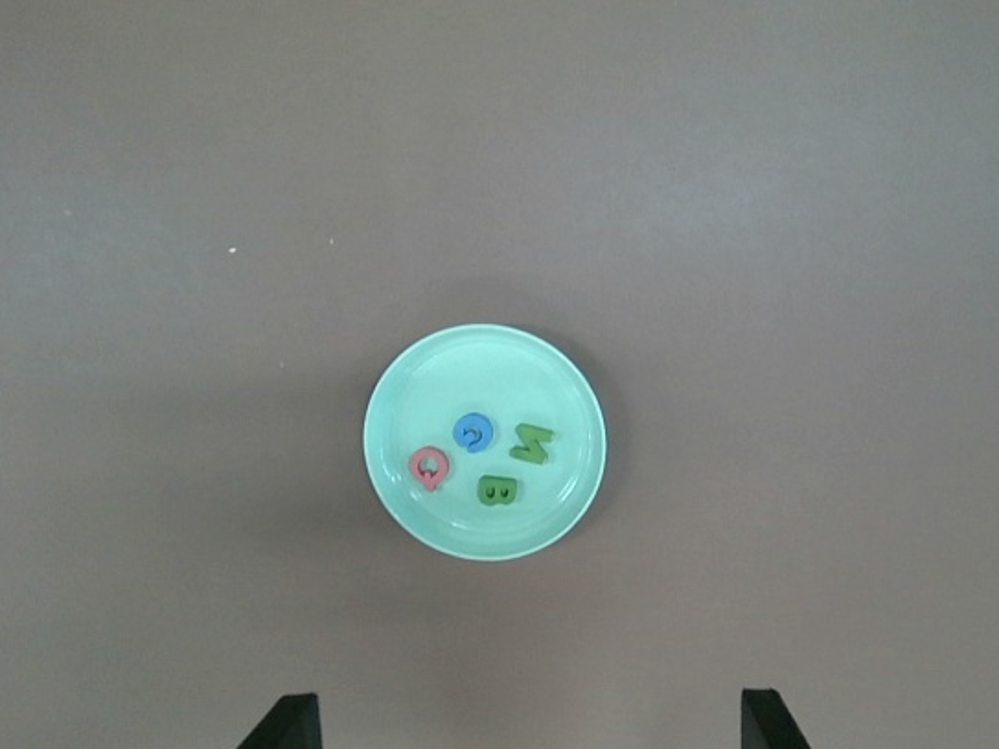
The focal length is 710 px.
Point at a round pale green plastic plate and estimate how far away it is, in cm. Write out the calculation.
Pixel: (497, 372)
Edge pixels: (399, 357), (569, 527)
Apparent size = √((569 - 399)² + (527 - 357)²) = 240 px
Physical size ≈ 19.7 cm
Distance from the camera = focal length · physical size / apparent size = 710 · 19.7 / 240 = 58.3 cm
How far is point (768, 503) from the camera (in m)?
0.615
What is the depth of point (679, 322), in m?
0.581
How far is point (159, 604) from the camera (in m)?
0.648
